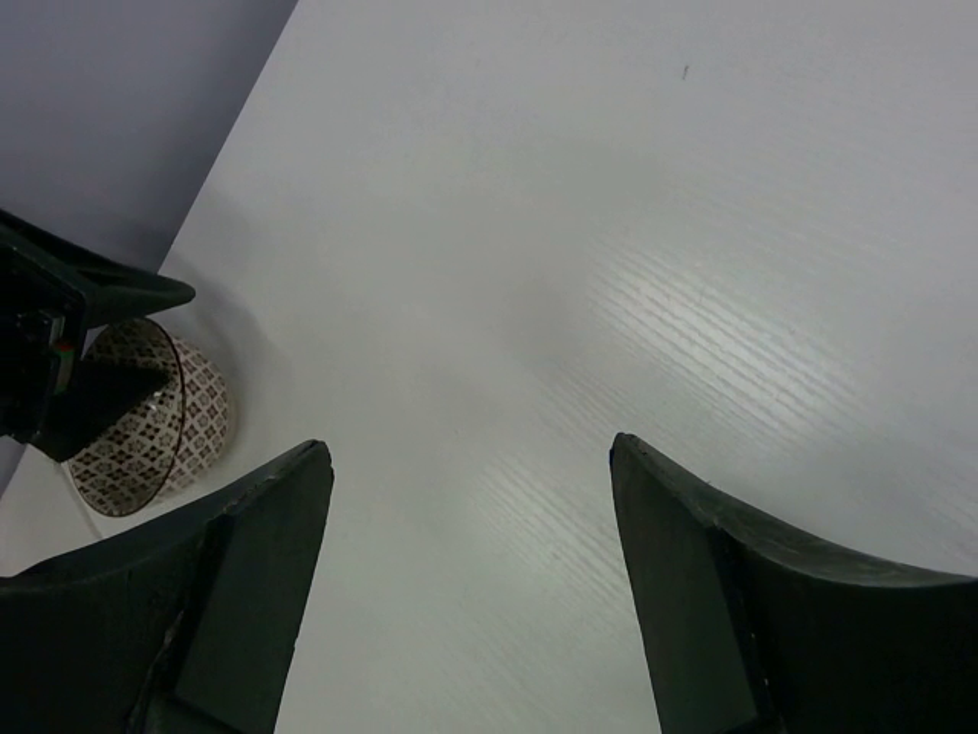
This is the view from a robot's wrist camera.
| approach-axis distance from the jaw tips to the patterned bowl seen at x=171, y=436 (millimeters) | 110 |
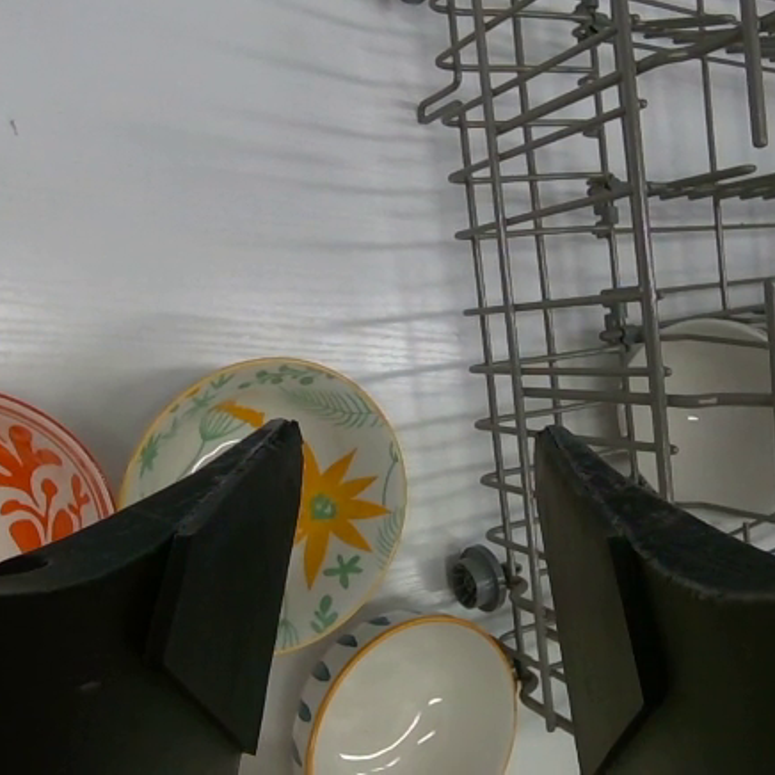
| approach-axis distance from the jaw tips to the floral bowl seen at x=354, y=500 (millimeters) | 72 |
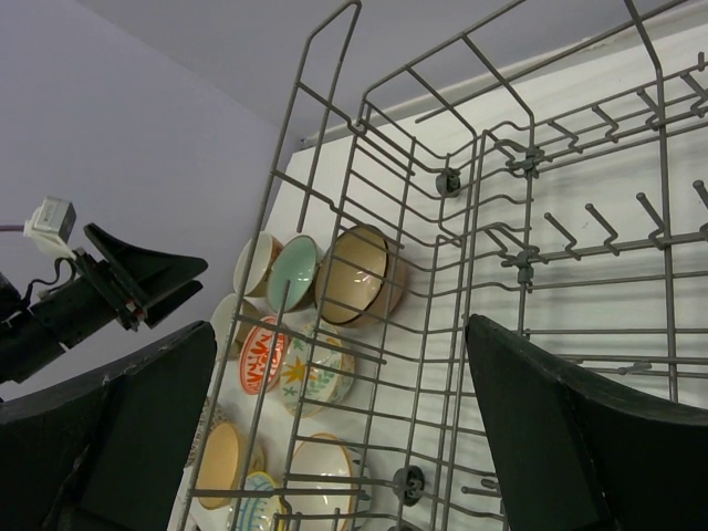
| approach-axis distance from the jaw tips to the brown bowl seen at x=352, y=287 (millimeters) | 259 |
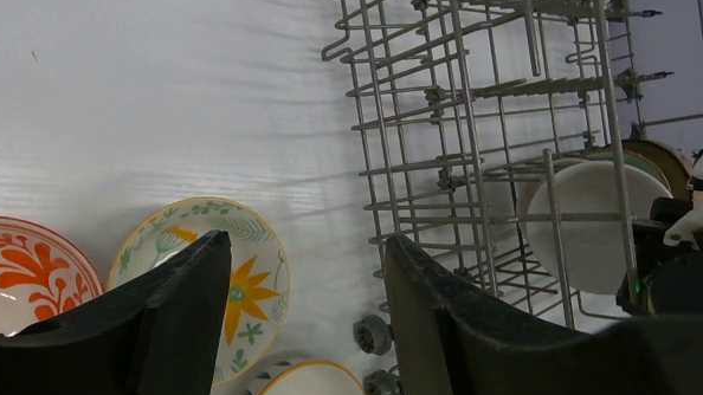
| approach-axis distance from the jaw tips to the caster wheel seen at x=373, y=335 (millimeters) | 76 |
